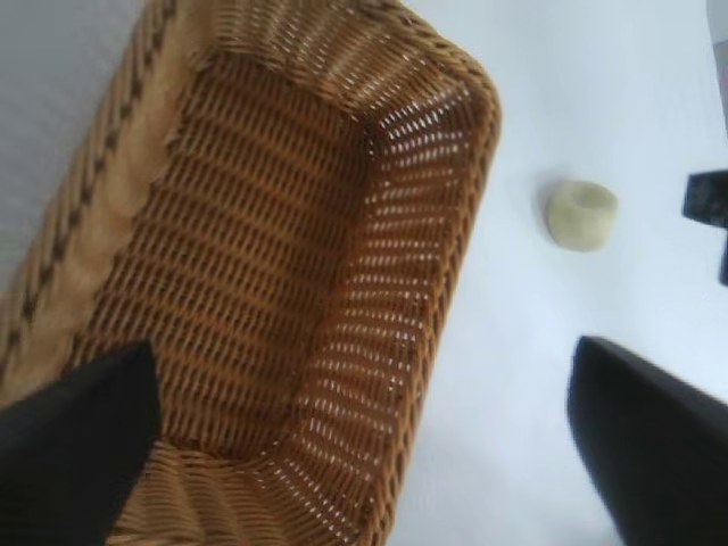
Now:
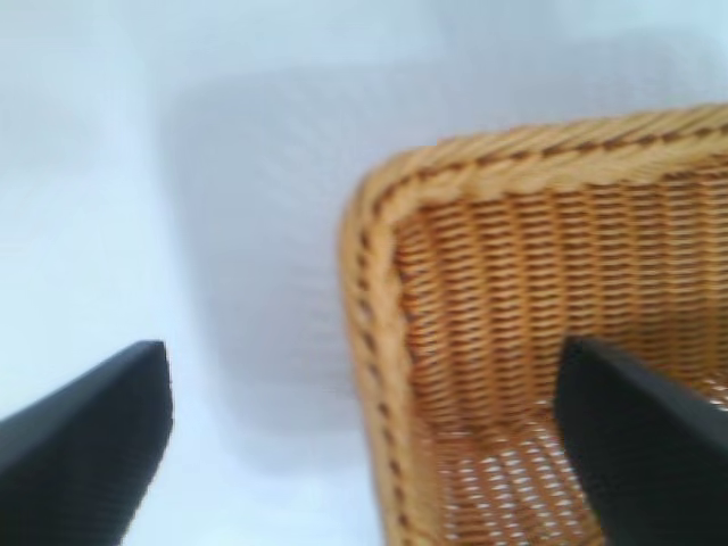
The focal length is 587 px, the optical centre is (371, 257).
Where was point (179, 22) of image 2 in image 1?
out of view
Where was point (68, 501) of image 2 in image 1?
on the gripper
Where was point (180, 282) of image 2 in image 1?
out of view
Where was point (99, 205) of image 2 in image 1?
out of view
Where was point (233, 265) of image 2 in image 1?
out of view
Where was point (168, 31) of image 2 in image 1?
out of view
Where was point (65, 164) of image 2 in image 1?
out of view
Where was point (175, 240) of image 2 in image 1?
out of view
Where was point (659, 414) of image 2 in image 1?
on the gripper
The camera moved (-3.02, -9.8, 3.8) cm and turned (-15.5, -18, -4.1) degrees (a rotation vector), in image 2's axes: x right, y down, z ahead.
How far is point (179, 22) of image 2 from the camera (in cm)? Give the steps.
Match in image 1: out of view, so can't triangulate
Estimated depth ≈ 25.0 cm
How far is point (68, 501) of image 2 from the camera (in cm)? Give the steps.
Match in image 1: it moves with the camera, so can't triangulate
Estimated depth ≈ 7.8 cm
